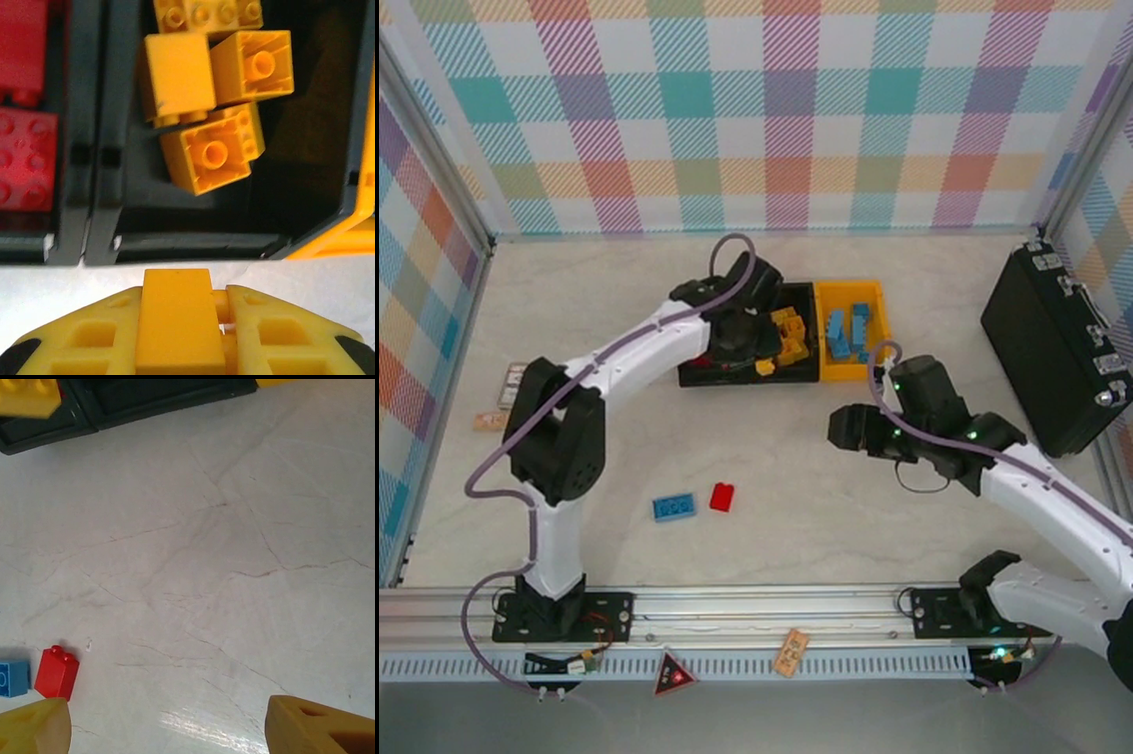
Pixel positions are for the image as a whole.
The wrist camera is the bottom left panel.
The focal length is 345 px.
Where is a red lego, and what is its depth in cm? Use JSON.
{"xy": [56, 674], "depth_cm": 28.9}
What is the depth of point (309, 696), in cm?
19.3
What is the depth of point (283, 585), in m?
0.203
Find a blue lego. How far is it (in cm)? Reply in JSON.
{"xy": [0, 678], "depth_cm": 32.5}
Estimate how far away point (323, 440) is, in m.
0.194
